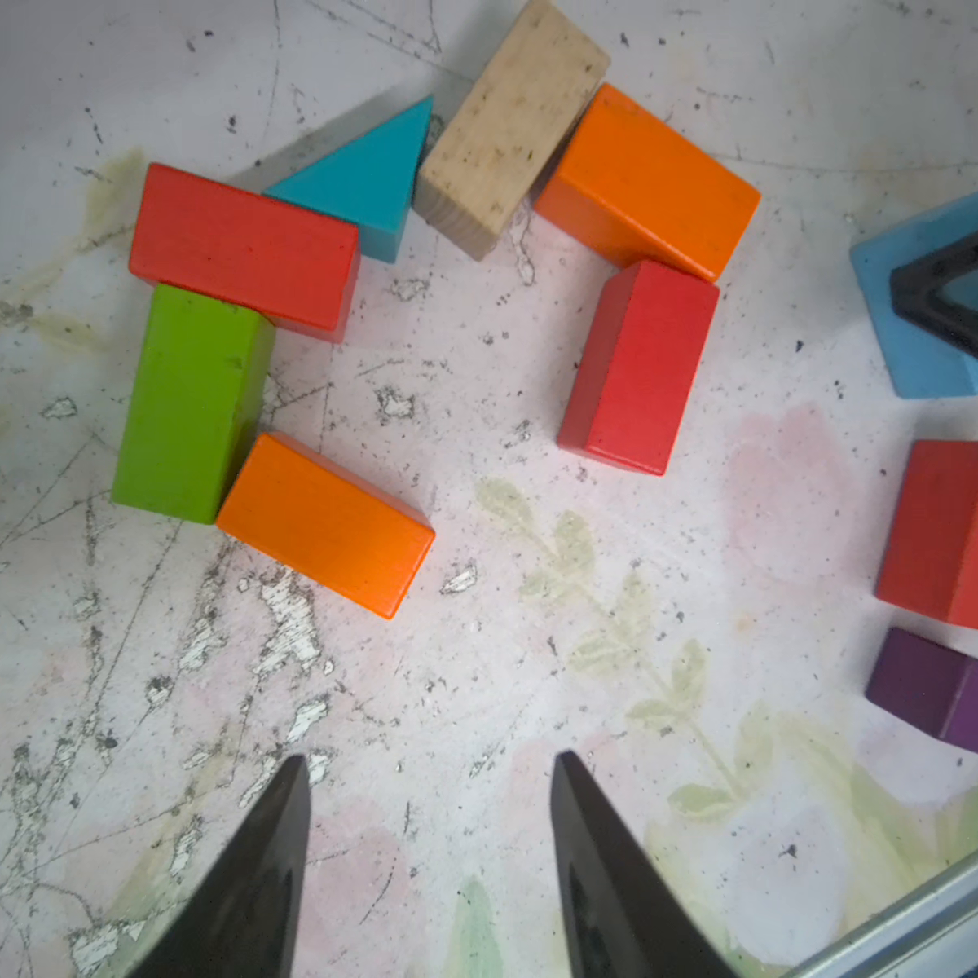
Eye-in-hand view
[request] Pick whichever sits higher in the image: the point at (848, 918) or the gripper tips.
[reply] In the image, the gripper tips appear higher than the point at (848, 918).
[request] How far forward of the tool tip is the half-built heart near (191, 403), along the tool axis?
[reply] 8.7 cm from the fingertips.
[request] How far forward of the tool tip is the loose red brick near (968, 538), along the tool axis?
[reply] 9.4 cm from the fingertips.
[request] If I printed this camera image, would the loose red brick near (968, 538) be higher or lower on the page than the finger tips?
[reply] In the camera image, the loose red brick near (968, 538) appears higher than the finger tips.
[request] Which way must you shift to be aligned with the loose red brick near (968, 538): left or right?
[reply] Going by the photo, right.
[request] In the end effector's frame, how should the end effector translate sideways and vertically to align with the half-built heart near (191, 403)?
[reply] Move the gripper 6.9 cm to the left and 3.5 cm up.
